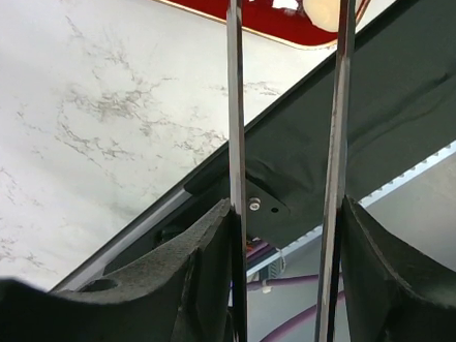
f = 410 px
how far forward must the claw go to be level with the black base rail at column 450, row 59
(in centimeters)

13.9cm forward.

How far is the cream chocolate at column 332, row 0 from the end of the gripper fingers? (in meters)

Approximately 0.129m.

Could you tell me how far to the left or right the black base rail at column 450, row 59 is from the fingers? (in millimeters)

109mm to the right, approximately.

